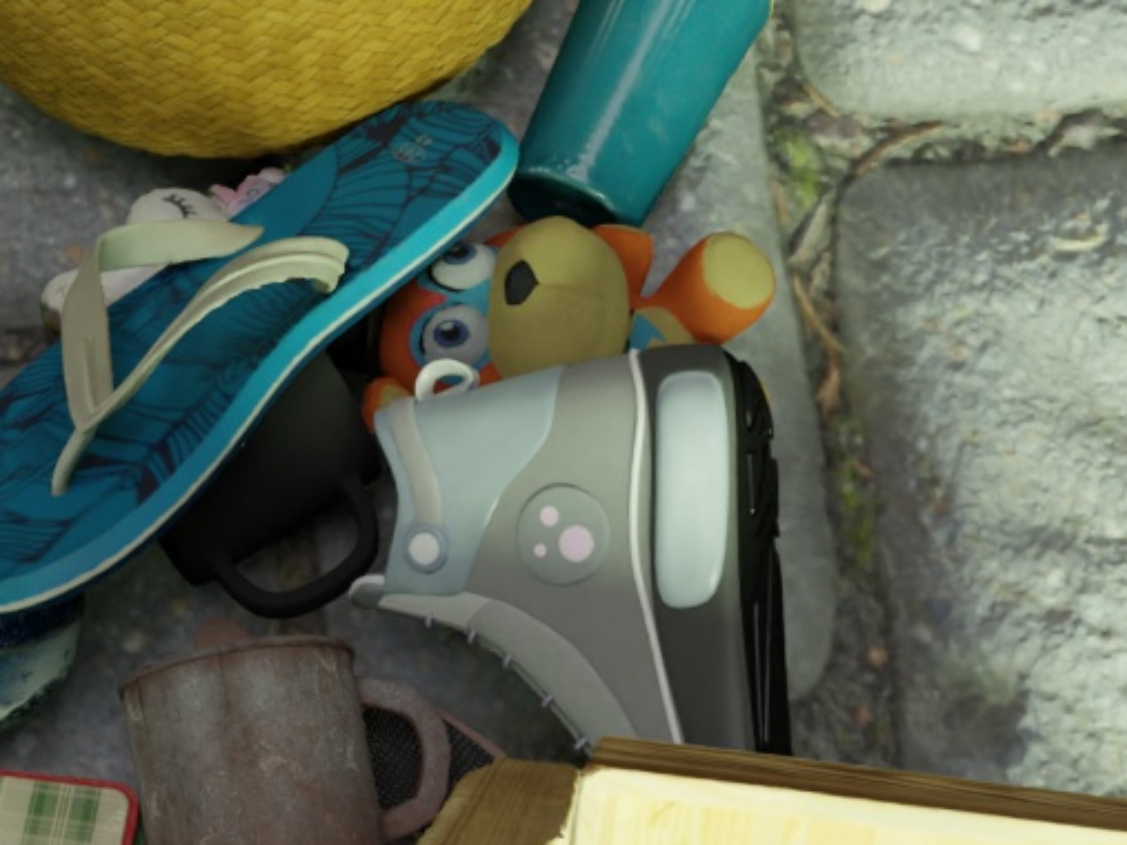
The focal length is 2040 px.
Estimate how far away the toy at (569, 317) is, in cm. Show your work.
Opposite edges: (377, 343), (770, 258)
True span ≈ 16.0 cm
Span in the image = √((770 - 377)² + (343 - 258)²) = 402 px
Distance from the camera = focal length × true span / span in the image = 2040 × 16.0 / 402 = 81.2 cm
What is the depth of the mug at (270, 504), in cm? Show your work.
Opposite edges: (348, 386), (184, 579)
True span ≈ 10.0 cm
Span in the image = √((348 - 184)² + (579 - 386)²) = 253 px
Distance from the camera = focal length × true span / span in the image = 2040 × 10.0 / 253 = 80.6 cm
